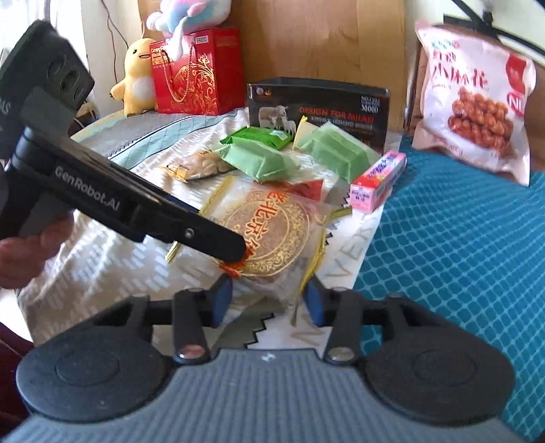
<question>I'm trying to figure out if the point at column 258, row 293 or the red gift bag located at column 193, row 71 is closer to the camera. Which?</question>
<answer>the point at column 258, row 293</answer>
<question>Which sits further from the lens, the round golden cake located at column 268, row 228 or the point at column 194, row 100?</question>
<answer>the point at column 194, row 100</answer>
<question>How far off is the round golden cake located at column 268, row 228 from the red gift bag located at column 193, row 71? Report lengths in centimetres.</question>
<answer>48.5 cm</answer>
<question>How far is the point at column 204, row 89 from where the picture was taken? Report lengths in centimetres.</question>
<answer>49.4 cm</answer>
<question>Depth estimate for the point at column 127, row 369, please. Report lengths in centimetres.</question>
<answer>4.3 cm</answer>
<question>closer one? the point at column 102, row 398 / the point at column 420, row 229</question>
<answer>the point at column 102, row 398</answer>
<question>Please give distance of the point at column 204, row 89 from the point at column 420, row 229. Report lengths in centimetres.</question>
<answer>49.8 cm</answer>
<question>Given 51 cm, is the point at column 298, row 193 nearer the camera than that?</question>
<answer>yes</answer>
